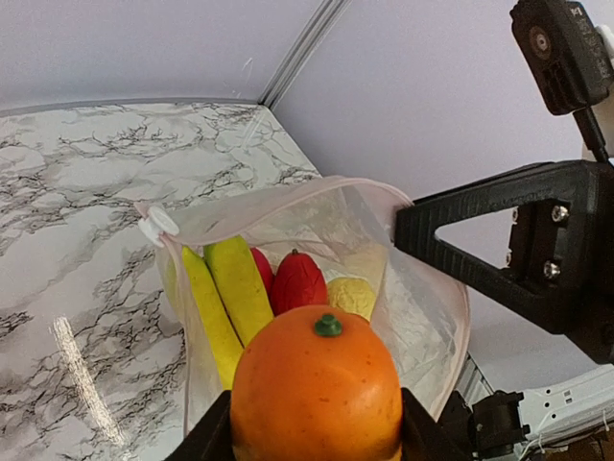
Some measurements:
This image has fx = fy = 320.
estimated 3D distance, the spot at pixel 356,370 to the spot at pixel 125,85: 60.3 centimetres.
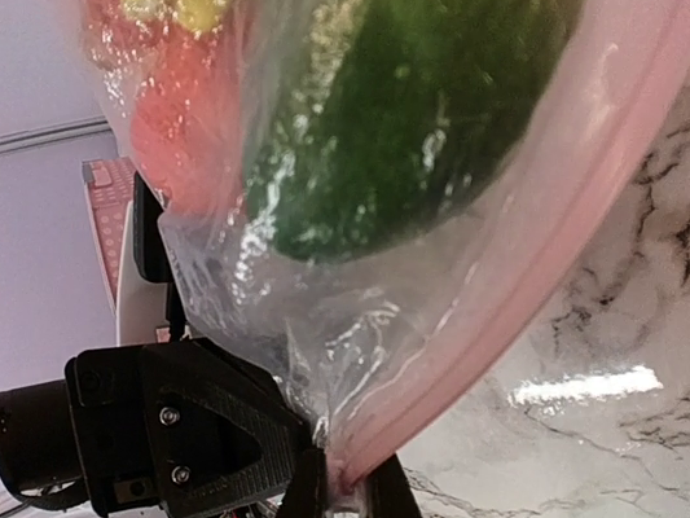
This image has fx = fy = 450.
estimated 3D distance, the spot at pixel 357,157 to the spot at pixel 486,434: 10.4 centimetres.
